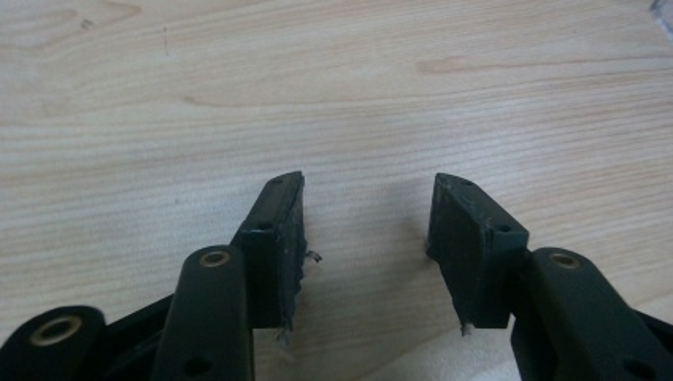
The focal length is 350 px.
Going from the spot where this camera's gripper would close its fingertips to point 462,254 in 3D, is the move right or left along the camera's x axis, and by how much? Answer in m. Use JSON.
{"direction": "right", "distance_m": 0.019}

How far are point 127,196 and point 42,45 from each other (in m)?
0.08

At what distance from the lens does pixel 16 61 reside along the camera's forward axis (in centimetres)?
13.0

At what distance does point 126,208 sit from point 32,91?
6.3 cm

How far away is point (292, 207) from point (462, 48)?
4.26 inches

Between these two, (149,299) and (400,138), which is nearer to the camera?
(149,299)

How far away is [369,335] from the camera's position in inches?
3.87

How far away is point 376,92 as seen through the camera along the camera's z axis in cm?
13.2

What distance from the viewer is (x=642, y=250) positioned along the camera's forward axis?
11.2 centimetres

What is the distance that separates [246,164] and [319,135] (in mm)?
27

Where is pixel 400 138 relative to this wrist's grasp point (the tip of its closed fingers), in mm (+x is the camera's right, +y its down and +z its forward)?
(13, -21, 12)

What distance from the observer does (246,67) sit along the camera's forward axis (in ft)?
0.44

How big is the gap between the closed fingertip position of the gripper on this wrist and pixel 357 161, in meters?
0.01

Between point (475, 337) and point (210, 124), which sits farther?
point (210, 124)

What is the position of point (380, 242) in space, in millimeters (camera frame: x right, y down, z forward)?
(14, 16, 109)

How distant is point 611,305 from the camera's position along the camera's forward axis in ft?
0.18

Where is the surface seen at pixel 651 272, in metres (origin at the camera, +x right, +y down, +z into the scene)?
(0.100, 0.026, 0.109)

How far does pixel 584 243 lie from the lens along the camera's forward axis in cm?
11.2

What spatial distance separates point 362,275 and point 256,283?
1.66 inches

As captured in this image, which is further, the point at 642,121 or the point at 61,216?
the point at 642,121

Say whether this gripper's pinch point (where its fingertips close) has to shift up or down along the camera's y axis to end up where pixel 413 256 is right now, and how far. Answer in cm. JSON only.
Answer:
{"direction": "down", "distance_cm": 1.9}

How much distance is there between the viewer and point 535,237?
0.367 feet

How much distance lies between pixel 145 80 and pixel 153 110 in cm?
1.5

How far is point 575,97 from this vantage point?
135 millimetres

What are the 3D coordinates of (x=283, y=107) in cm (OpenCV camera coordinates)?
(-2.0, -3.1, 12.7)
